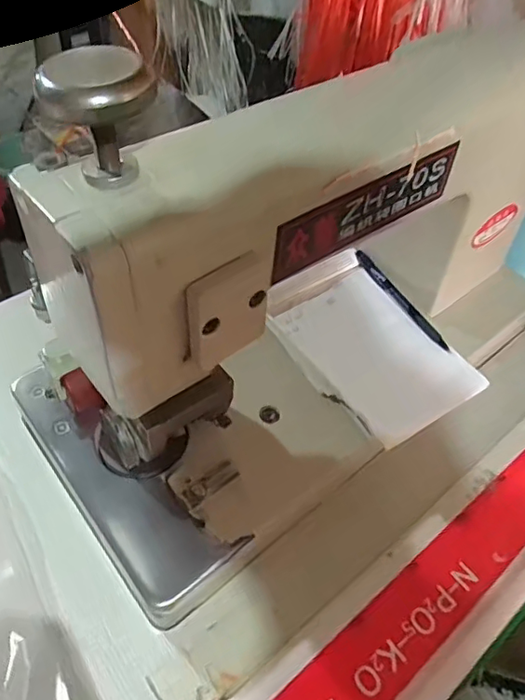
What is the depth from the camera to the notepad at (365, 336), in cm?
52.2
